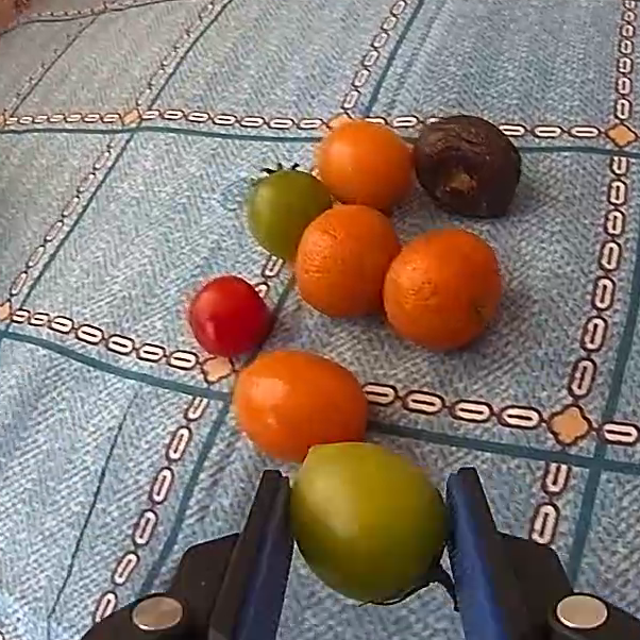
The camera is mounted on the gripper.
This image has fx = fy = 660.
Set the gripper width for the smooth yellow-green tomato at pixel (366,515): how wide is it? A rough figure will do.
Roughly 3 cm.
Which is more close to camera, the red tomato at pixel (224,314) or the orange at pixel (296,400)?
The orange.
